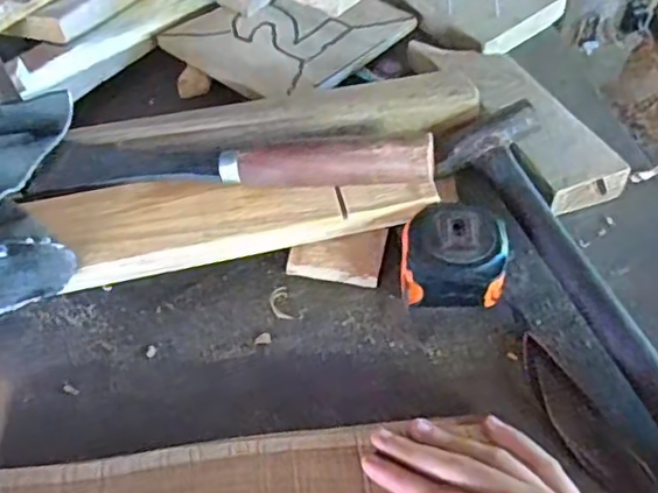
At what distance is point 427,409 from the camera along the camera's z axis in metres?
0.383

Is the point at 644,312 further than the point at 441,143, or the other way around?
the point at 441,143

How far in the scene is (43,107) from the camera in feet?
1.511

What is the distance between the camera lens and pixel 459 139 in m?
0.465

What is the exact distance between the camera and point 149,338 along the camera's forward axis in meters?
0.417

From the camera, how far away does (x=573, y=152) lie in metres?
0.466

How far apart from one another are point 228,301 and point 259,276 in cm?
2.8

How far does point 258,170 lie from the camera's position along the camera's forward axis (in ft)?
1.328

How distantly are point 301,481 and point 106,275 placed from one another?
0.550ft

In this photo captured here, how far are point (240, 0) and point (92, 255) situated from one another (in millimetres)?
295

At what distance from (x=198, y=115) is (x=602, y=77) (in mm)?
1306

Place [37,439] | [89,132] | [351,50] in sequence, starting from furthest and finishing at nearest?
[351,50] → [89,132] → [37,439]

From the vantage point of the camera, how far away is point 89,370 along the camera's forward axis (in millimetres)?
402

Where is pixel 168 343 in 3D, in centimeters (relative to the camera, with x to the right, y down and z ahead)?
(-10.1, 6.1, 41.3)

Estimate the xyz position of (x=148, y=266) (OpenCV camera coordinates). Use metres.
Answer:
(-0.112, 0.012, 0.406)

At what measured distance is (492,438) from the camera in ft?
1.153

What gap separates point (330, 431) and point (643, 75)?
1.694 meters

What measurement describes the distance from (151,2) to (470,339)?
40.9 cm

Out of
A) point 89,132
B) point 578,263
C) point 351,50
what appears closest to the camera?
point 578,263

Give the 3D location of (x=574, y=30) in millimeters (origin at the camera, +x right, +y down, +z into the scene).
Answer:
(520, -460, 1441)

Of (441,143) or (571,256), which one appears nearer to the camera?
(571,256)

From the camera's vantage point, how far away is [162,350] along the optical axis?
1.343 ft

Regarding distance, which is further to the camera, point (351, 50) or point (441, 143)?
point (351, 50)
